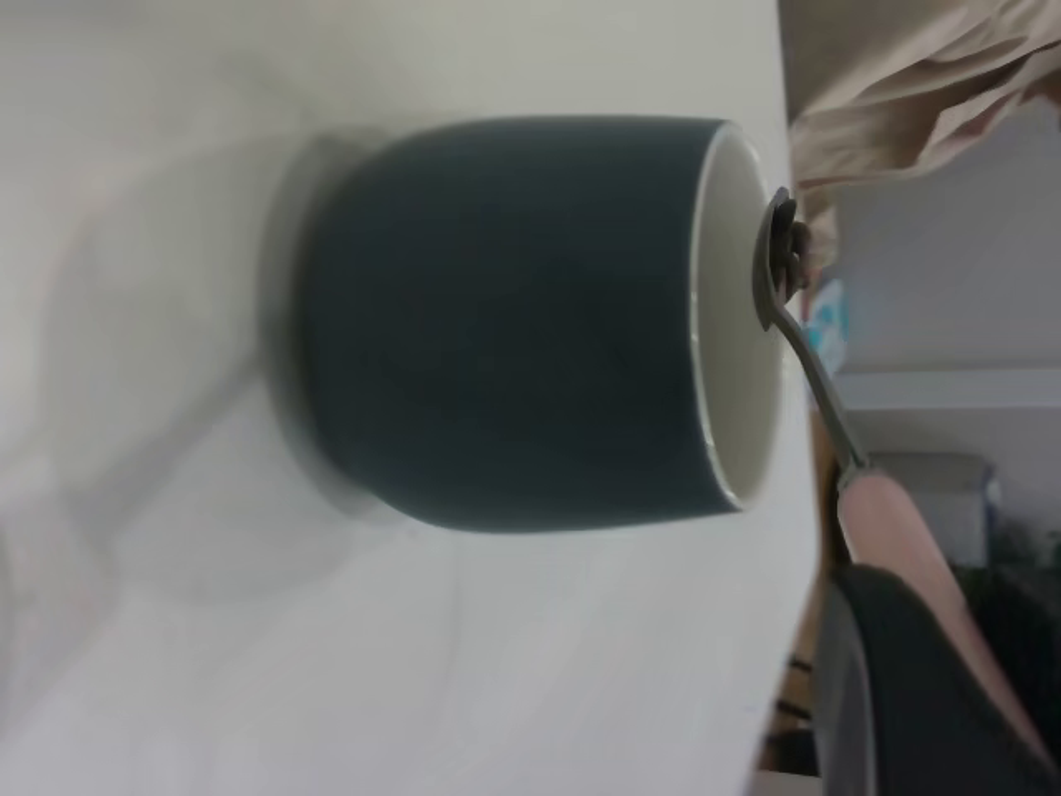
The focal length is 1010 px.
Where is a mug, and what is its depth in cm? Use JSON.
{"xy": [536, 352], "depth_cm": 18.5}
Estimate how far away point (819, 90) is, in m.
0.908
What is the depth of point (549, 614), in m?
0.342
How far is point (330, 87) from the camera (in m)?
0.234
